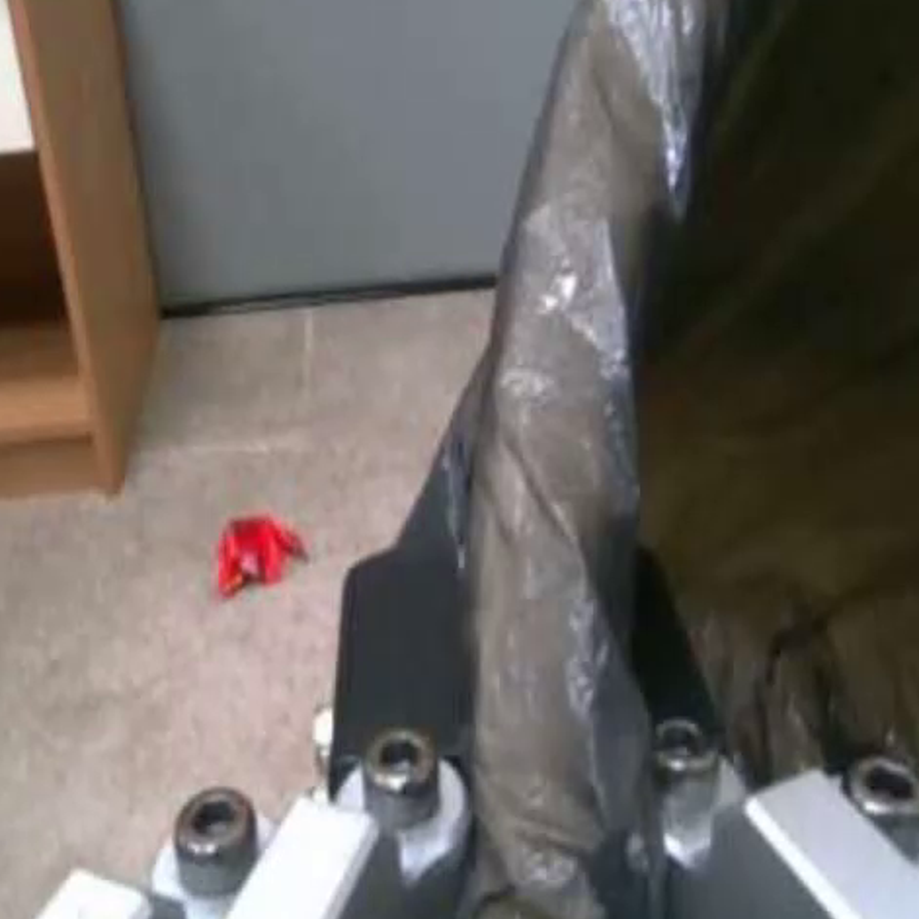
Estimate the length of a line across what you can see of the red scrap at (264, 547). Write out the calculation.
Actual span ≈ 8.1 cm
Edges: (217, 562), (299, 537)
Span in the image = √((299 - 217)² + (562 - 537)²) = 86 px
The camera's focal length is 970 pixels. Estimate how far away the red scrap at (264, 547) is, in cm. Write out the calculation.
Distance = focal length × actual span / span in the image = 970 × 8.1 / 86 = 91.4 cm
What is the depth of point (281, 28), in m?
1.163
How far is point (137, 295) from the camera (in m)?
1.167
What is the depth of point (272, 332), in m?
1.259
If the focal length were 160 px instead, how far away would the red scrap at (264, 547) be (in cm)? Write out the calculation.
Distance = focal length × actual span / span in the image = 160 × 8.1 / 86 = 15.1 cm
